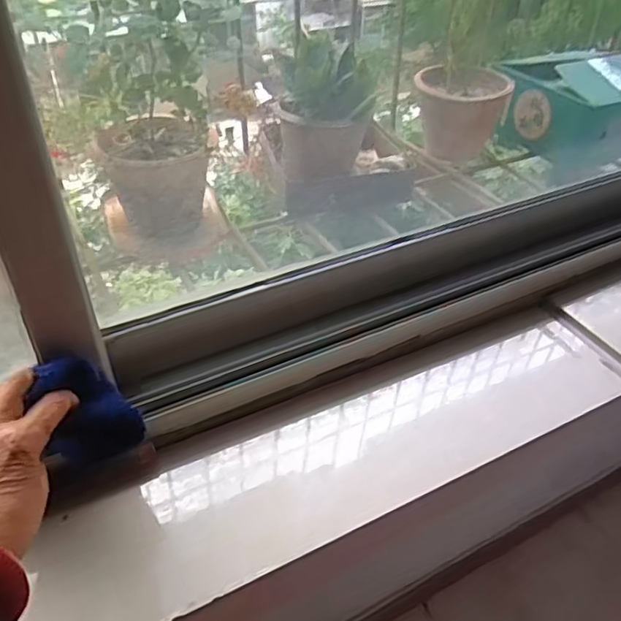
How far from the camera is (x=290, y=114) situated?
0.94 m

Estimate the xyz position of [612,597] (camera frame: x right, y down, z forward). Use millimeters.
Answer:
(640, 609, 1225)

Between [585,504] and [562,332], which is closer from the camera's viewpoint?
[562,332]

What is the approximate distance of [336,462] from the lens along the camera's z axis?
0.51 metres

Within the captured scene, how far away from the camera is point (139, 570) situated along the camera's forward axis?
45.7cm

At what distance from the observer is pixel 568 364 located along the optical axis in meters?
0.59

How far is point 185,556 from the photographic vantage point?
1.524 feet

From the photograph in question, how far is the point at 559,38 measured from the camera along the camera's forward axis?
4.835ft

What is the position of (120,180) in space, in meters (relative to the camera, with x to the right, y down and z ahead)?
(-0.276, -0.188, 0.841)

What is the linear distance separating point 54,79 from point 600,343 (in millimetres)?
736

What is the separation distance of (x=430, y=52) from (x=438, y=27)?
0.149ft

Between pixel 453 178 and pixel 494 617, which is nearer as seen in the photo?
pixel 453 178

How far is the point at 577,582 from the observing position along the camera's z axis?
123.8 cm

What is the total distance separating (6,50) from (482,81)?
968 millimetres

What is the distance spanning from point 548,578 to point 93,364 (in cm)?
118.6

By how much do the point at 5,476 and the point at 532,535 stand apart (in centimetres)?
122.6

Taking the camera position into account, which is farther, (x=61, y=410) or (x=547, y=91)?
(x=547, y=91)

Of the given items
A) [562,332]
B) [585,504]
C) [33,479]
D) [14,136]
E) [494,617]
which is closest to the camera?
[14,136]

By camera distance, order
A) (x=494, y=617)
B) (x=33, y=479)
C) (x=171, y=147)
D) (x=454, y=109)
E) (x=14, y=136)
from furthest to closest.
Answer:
(x=494, y=617)
(x=454, y=109)
(x=171, y=147)
(x=33, y=479)
(x=14, y=136)

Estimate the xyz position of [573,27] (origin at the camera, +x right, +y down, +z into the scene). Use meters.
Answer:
(0.653, -0.704, 1.439)

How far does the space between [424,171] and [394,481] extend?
770mm

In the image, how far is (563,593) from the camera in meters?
1.23

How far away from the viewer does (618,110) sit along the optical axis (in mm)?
1036
